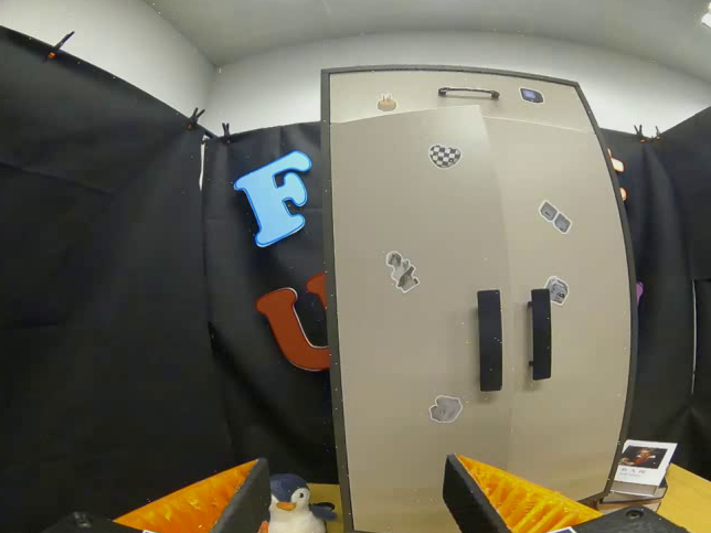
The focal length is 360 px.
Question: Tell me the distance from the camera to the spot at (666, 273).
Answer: Somewhere near 93.3 centimeters.

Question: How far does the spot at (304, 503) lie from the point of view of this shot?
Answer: It's roughly 57.9 centimeters from the lens.

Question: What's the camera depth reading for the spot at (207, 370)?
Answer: The depth is 96.1 centimeters.

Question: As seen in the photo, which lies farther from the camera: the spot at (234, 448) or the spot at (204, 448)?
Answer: The farther one is the spot at (234, 448).

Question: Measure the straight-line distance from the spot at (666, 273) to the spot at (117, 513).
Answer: Estimated: 189.2 centimeters.

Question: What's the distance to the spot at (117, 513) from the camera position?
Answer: 50.1 centimeters.

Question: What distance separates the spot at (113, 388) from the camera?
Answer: About 63.9 centimeters.

